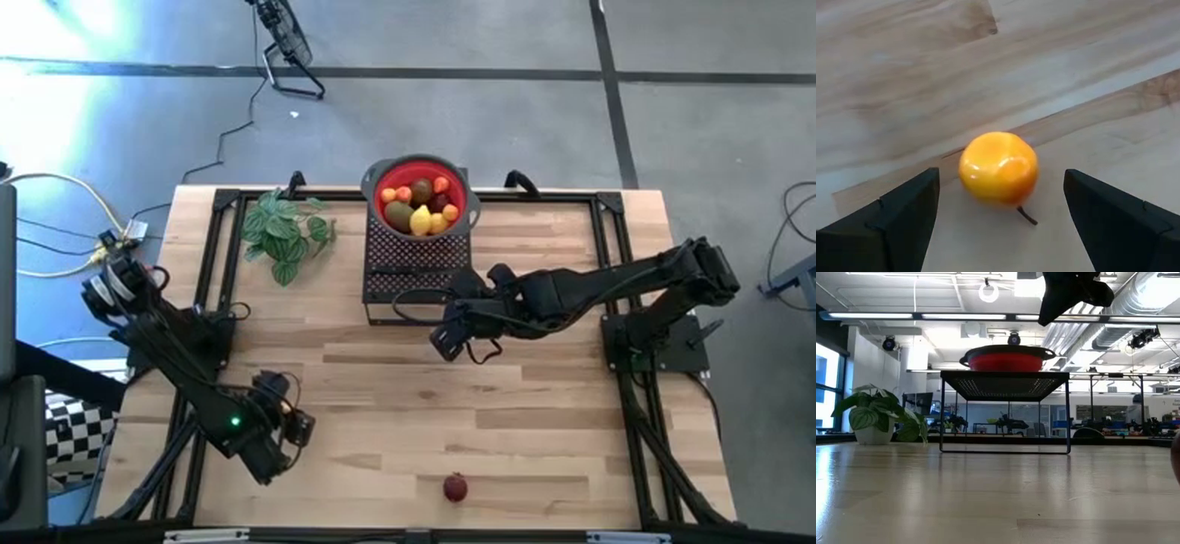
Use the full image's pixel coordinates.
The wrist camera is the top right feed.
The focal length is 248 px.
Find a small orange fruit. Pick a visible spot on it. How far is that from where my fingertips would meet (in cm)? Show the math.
Where the fingertips would meet: pixel (1001, 180), depth ≈ 11.0 cm
Small orange fruit: pixel (999, 167), depth ≈ 9.2 cm
Ahead = object depth − fingertip depth = 9.2 − 11.0 = -1.8 cm
Right of the fingertips ≈ -0.2 cm
Down from the fingertips ≈ -0.8 cm
Distance = √(ahead² + right² + down²) = √((-1.8)² + (-0.2)² + (-0.8)²) = 2.0 cm
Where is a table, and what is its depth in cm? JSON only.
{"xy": [848, 89], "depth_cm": 11.1}
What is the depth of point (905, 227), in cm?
6.9
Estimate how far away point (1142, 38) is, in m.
0.120
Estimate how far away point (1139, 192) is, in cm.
12.6
